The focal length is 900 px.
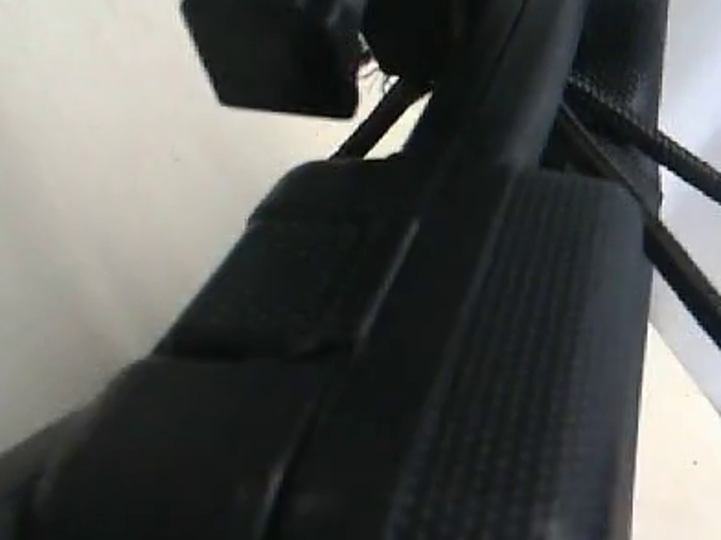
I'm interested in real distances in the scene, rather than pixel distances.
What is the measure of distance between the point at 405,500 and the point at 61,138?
29.0cm

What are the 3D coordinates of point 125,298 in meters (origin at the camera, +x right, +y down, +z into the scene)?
(-0.077, 0.009, 0.308)

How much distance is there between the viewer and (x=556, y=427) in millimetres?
78

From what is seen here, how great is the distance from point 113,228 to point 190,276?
3.1 centimetres

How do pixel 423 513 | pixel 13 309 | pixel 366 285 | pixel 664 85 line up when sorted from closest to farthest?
pixel 423 513 → pixel 366 285 → pixel 13 309 → pixel 664 85

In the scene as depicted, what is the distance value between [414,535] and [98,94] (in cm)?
31.8

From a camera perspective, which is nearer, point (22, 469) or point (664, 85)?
point (22, 469)

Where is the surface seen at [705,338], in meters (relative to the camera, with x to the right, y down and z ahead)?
(0.202, 0.040, 0.519)

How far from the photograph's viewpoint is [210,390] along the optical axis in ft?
0.28

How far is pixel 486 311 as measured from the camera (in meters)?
0.09

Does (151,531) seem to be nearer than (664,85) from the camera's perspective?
Yes

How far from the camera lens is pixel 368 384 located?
82 mm

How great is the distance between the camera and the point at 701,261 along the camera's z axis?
1.711ft

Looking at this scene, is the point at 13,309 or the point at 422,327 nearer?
the point at 422,327

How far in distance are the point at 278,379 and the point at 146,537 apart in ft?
0.06

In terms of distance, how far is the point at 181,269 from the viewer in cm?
33.0

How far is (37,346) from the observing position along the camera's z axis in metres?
0.28

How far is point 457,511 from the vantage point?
0.236ft

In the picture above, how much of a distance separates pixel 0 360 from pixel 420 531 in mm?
225

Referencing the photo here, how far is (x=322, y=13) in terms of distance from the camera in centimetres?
13.4

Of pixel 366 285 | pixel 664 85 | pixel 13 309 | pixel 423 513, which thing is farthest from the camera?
pixel 664 85

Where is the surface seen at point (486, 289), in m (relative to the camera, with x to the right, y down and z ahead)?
(0.013, 0.002, 0.091)
